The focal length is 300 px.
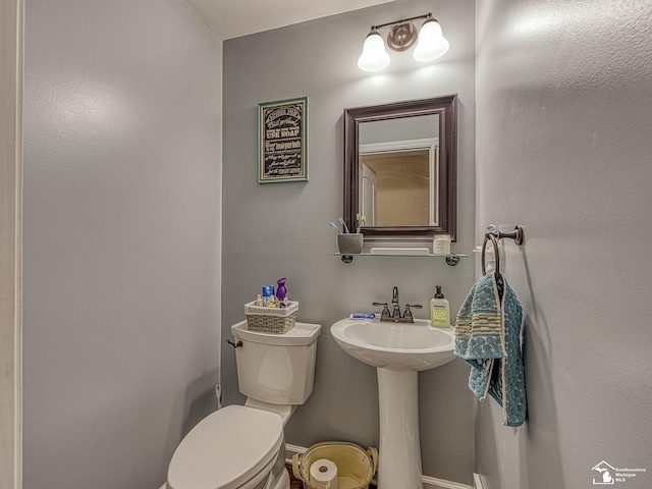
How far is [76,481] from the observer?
1070mm

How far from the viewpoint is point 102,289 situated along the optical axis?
1.17 meters

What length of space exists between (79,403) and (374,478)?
1.34 m

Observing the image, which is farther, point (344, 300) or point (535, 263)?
point (344, 300)

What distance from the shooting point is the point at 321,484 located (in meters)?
1.34

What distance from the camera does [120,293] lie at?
124cm

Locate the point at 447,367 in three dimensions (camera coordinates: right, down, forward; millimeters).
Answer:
(594, 599, 1486)

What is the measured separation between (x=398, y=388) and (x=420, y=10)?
6.00ft

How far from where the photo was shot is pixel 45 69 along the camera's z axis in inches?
38.9

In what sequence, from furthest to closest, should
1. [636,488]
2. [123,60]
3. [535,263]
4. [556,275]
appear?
[123,60], [535,263], [556,275], [636,488]

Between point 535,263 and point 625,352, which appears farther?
point 535,263

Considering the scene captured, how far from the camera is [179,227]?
1561 mm

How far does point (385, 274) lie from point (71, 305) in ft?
4.29

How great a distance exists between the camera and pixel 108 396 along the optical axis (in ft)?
3.89

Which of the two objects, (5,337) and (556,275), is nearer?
(5,337)

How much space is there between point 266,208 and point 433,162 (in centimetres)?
95

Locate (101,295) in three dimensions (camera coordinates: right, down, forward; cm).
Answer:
(-86, 20, 117)

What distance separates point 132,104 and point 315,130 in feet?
2.84

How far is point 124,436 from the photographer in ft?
4.08

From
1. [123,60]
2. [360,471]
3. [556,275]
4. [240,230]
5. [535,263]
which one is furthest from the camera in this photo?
[240,230]

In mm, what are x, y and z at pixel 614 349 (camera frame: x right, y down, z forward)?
(379, 138, 400)

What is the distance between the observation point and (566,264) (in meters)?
0.53

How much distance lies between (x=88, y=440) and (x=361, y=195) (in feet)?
5.00
